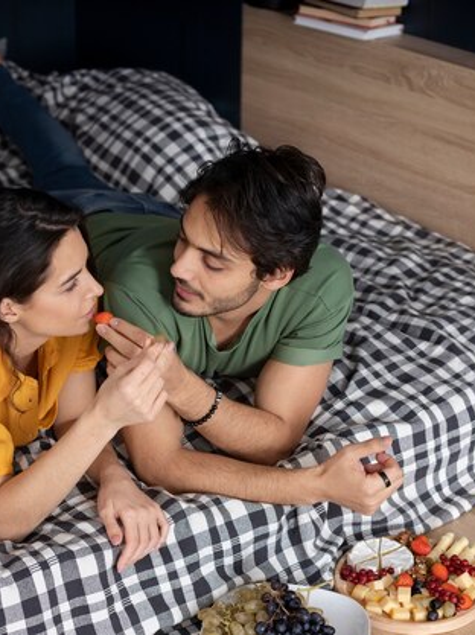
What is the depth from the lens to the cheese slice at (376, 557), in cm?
188.2
